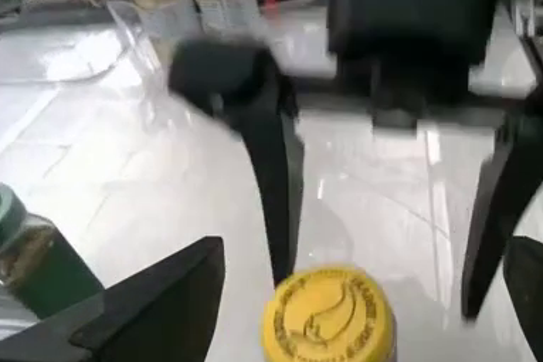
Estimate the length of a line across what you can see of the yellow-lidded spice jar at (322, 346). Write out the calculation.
Physical size: about 4.6 cm
Edges: (264, 346), (394, 346)
Size in pixels = 394 - 264 = 130 px
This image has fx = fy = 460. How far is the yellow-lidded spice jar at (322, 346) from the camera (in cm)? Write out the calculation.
Distance = focal length * physical size / size in pixels = 460 * 4.6 / 130 = 16.3 cm
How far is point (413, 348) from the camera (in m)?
0.268
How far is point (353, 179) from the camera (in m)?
0.377
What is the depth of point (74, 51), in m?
0.609
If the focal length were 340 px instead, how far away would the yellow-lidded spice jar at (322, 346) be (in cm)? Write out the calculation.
Distance = focal length * physical size / size in pixels = 340 * 4.6 / 130 = 12.0 cm
